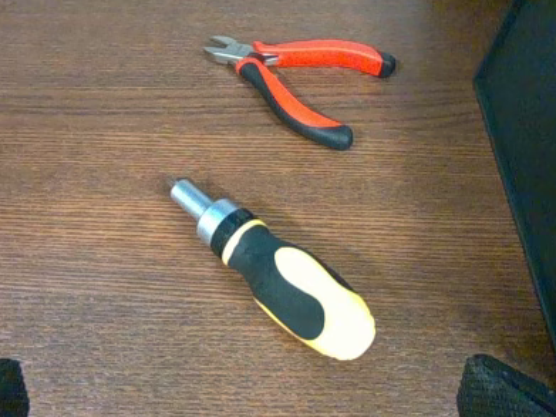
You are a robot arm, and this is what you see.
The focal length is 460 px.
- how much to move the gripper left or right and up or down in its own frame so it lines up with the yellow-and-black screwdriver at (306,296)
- right: 2.3 centimetres, down: 3.0 centimetres
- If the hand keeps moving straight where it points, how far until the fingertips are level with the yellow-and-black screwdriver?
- 7.2 centimetres
